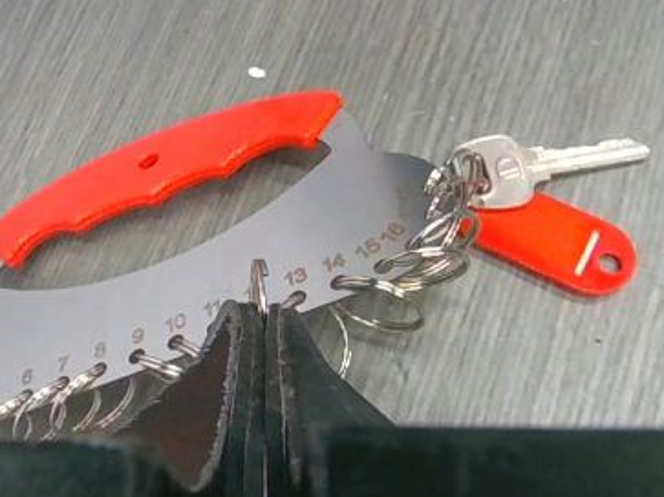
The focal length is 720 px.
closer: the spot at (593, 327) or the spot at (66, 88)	The spot at (593, 327)
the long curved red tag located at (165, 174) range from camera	203 mm
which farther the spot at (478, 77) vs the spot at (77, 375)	The spot at (478, 77)
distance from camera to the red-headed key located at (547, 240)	188 mm
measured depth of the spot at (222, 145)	203 mm
